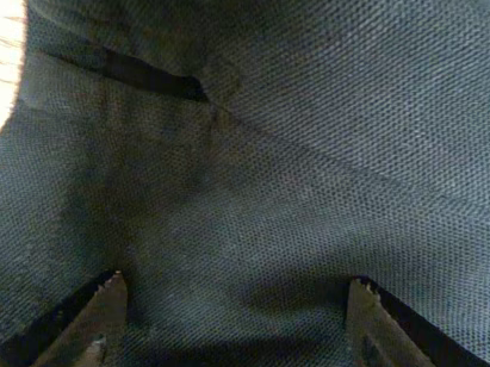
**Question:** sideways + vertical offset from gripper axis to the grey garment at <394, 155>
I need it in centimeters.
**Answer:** right 3.6 cm, up 3.4 cm

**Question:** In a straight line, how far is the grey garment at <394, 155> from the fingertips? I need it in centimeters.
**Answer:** roughly 5.0 cm

